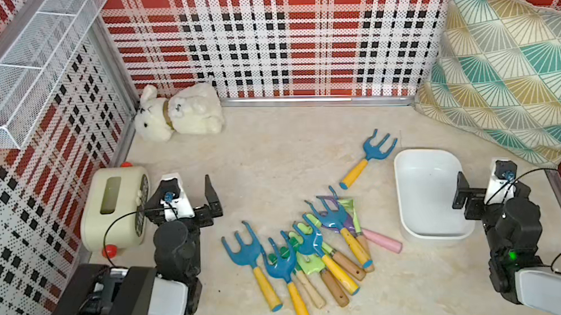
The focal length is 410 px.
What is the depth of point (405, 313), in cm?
85.6
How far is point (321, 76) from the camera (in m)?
1.244
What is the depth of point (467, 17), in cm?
95.1
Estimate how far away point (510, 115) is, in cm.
98.4
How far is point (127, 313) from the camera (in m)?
0.465
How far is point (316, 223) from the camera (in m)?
0.952
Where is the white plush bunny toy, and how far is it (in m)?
(194, 108), 1.069 m
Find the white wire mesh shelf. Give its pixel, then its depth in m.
(8, 105), 0.707 m
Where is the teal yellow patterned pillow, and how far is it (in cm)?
(503, 69), 94.0 cm
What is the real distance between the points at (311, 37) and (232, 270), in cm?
63.0
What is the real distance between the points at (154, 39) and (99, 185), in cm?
42.0
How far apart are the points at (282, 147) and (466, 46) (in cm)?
53.0
